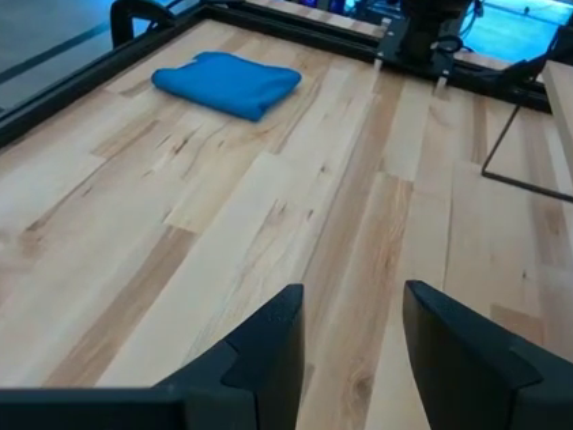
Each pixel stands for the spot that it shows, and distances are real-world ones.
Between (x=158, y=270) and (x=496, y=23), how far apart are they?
3.891 m

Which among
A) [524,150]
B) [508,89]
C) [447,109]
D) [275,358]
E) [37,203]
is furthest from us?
[508,89]

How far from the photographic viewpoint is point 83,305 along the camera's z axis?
1.087ft

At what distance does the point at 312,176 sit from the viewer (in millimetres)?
484

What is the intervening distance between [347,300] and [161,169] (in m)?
0.233

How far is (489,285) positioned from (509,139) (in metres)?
0.302

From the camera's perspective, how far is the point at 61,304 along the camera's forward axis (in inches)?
13.00

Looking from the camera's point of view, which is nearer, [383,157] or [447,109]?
[383,157]

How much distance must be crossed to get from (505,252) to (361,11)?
9.433 ft

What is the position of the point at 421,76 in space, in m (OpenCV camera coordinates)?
(0.222, -0.227, 0.718)

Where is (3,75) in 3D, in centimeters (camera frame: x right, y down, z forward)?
(-130.4, -64.4, 211.4)

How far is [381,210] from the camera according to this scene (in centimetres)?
45.8

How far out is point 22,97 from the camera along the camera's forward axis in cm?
200.6

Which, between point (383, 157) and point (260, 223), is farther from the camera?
point (383, 157)

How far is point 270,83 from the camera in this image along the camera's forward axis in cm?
59.9

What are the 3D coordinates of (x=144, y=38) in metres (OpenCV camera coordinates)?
(-0.202, -0.253, 0.650)

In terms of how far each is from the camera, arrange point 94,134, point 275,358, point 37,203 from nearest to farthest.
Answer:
point 275,358
point 37,203
point 94,134

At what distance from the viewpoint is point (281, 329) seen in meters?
0.078

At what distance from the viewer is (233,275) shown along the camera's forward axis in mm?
371

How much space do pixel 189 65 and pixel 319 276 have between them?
1.213 feet

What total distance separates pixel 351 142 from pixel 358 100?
0.116 m

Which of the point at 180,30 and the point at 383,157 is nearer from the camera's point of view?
the point at 383,157

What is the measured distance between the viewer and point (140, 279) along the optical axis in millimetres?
355
